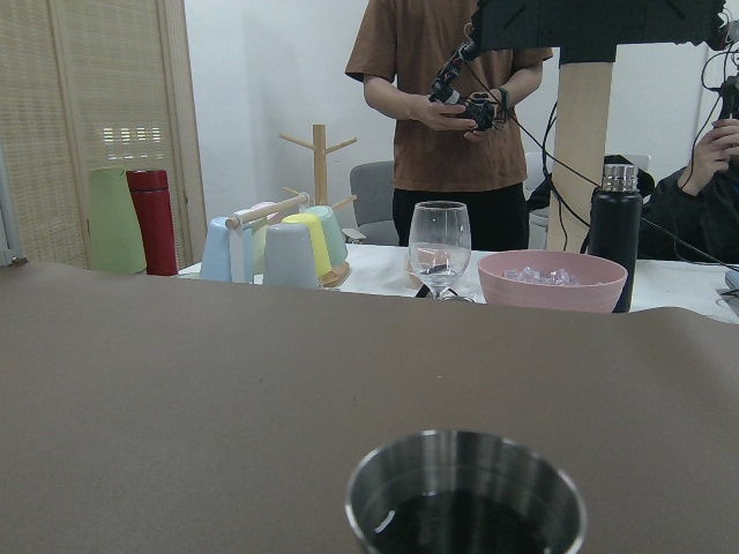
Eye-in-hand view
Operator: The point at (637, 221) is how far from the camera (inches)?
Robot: roughly 31.3 in
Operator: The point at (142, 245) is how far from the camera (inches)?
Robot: roughly 31.7 in
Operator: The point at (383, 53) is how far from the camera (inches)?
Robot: roughly 58.4 in
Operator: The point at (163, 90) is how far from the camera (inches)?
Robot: roughly 70.2 in
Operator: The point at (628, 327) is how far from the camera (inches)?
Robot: roughly 19.8 in
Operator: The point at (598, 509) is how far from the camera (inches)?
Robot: roughly 10.6 in
